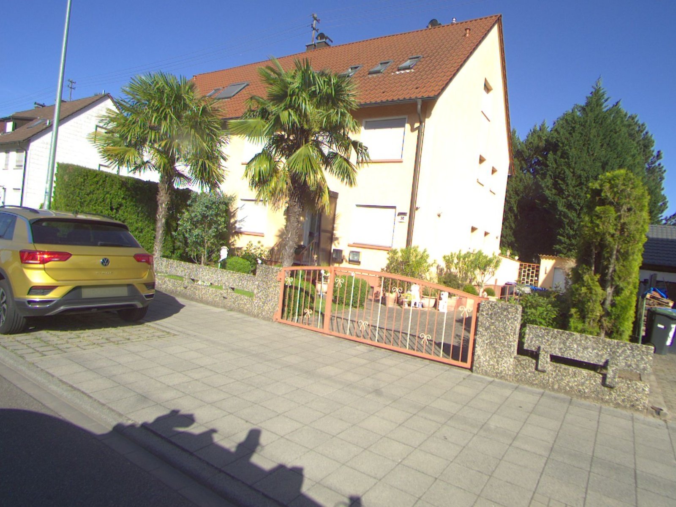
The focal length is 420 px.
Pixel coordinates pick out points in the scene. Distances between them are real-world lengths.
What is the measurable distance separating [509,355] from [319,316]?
443 centimetres

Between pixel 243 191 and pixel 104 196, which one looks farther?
pixel 243 191

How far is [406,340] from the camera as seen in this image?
7102mm

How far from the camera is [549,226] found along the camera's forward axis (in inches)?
1463

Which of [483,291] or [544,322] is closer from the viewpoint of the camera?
[544,322]

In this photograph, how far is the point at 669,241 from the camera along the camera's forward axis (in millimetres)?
21229

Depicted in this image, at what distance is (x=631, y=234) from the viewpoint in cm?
460

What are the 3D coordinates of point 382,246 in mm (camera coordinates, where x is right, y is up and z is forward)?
(1418, 225, 13257)

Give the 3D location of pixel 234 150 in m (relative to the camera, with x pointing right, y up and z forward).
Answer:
(-4.24, 4.06, 17.63)

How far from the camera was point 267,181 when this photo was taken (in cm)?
937

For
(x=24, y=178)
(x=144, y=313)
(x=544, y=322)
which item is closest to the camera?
(x=544, y=322)

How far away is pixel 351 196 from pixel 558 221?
25464 mm

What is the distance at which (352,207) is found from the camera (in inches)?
551

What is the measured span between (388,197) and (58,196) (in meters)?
9.52

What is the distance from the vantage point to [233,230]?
17424mm

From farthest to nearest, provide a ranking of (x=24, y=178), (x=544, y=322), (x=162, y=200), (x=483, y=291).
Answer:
(x=24, y=178)
(x=483, y=291)
(x=162, y=200)
(x=544, y=322)

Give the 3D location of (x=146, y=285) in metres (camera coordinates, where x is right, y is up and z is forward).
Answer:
(-2.76, -0.45, 6.25)

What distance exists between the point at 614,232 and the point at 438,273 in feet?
29.2

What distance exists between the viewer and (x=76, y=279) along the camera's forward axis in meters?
5.52

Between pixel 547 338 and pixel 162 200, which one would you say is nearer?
pixel 547 338

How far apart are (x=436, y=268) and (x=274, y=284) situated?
24.0 ft

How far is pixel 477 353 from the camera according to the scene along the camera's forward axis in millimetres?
6609

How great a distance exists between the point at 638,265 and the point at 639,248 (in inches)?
17.3
